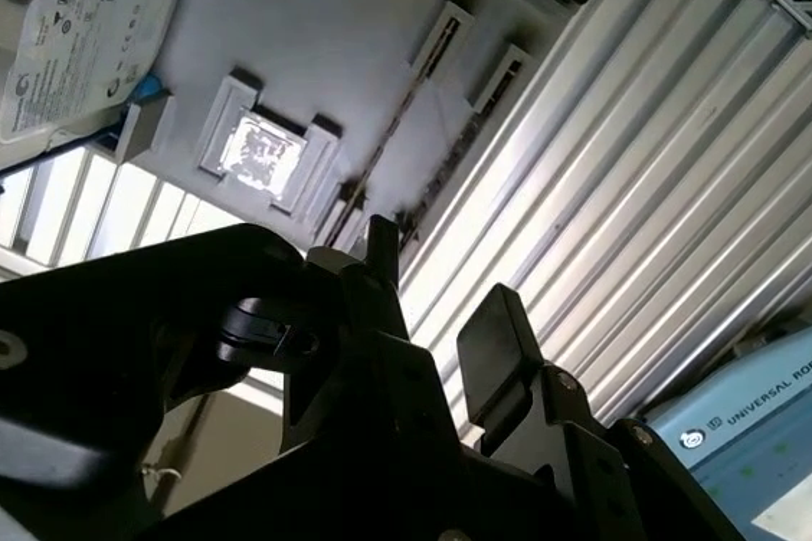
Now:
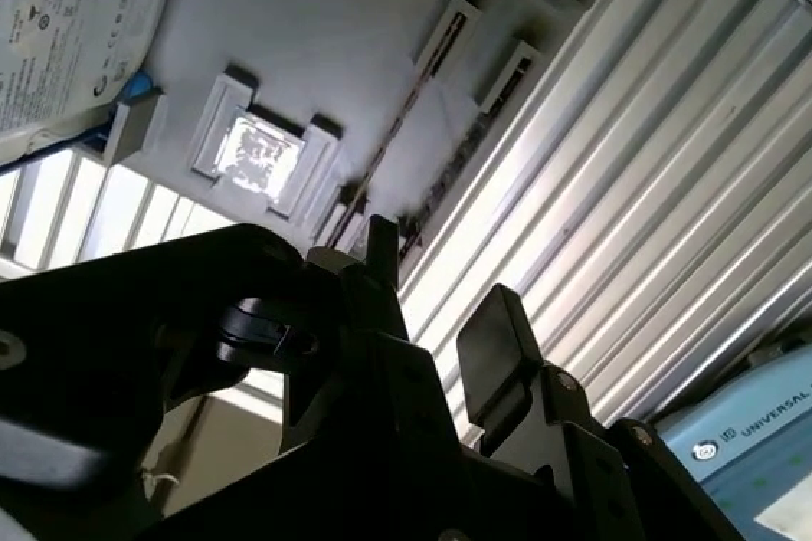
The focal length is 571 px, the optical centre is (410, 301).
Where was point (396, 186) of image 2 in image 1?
[394, 183]
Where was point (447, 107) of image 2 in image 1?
[441, 107]
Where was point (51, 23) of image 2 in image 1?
[72, 28]
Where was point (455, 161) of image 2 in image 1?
[450, 159]
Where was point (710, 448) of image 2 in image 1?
[697, 436]
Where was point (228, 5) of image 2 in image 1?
[234, 10]
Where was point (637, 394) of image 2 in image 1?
[628, 384]
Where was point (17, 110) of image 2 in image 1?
[40, 108]
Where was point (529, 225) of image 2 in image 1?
[521, 220]
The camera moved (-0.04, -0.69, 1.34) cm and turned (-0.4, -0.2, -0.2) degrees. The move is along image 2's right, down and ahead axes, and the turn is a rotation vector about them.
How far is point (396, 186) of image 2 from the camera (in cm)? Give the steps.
Same point in image 1: (394, 183)
Lens distortion: small
With the camera's turn undone = (394, 183) rotated by (0.4, 0.2, 0.2) degrees = (396, 179)
Shift in y = 179 - 186 = -7 px, too small to triangulate
Depth by eye ≈ 30.8 cm
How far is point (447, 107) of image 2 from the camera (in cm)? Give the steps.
Same point in image 1: (441, 107)
Lens distortion: small
With the camera's turn undone = (441, 107) rotated by (0.4, 0.2, 0.2) degrees = (444, 103)
Shift in y = 103 - 107 = -4 px, too small to triangulate
Depth by eye ≈ 28.7 cm
